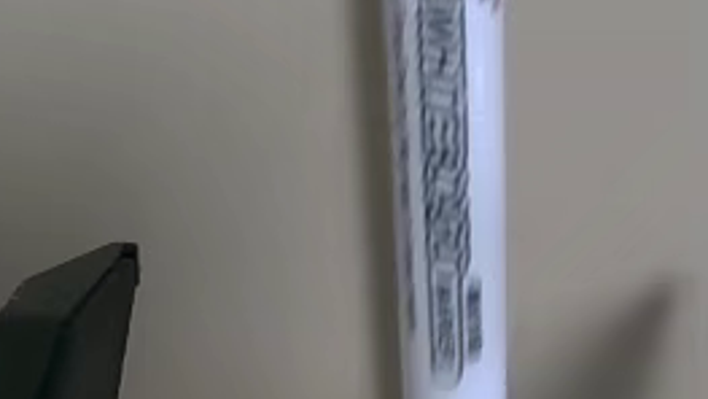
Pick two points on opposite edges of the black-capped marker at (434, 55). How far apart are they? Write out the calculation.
Physical span ≈ 1.4 cm
Endpoints: (387, 57), (503, 54)
Span in pixels = √((503 − 387)² + (57 − 54)²) = 116 px
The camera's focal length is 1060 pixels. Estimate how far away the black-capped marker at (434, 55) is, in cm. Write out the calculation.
Depth = focal length × physical span / span in pixels = 1060 × 1.4 / 116 = 12.8 cm
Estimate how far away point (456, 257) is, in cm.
13.7
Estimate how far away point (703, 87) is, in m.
0.135
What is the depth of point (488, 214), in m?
0.136
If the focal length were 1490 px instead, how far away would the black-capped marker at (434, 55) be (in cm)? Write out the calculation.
Depth = focal length × physical span / span in pixels = 1490 × 1.4 / 116 = 18.0 cm
